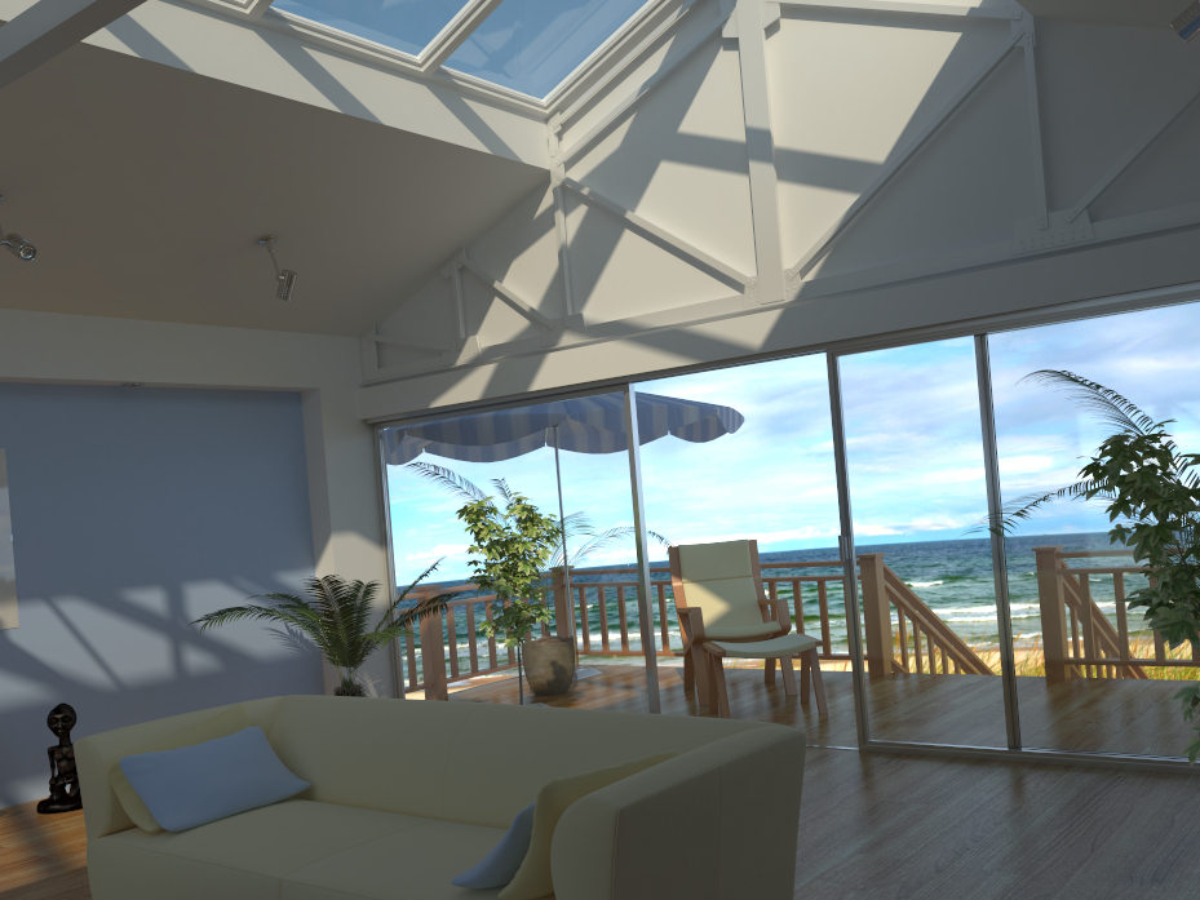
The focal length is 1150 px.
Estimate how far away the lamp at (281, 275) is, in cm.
617.3
